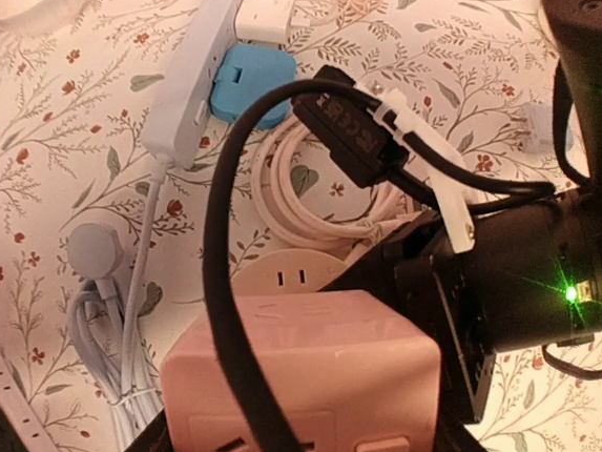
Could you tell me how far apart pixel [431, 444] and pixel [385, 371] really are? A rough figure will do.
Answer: ~1 inch
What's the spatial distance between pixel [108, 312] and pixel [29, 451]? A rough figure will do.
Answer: ~5 inches
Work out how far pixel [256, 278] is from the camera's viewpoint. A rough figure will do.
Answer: ~8 inches
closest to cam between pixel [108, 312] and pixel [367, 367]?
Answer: pixel [367, 367]
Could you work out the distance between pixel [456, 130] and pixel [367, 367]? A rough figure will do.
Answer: ~10 inches
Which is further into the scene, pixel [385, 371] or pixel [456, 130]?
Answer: pixel [456, 130]
